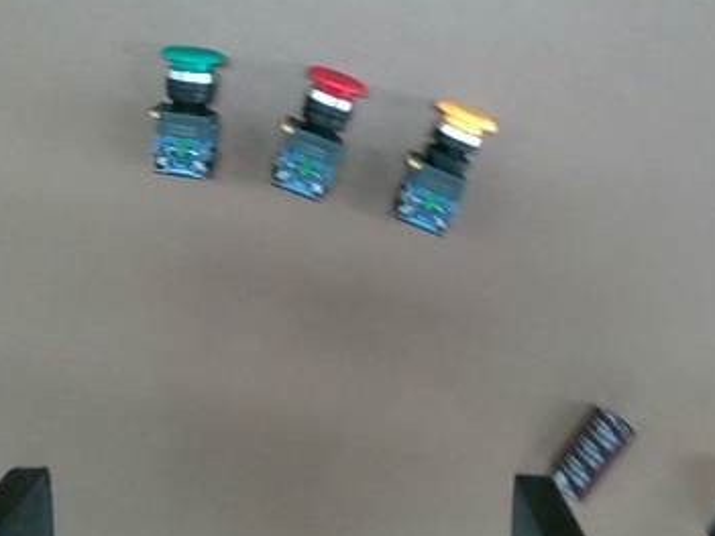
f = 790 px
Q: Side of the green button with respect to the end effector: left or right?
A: left
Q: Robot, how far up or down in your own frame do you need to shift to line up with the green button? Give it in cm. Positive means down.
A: -11
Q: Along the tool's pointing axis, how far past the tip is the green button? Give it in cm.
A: 32
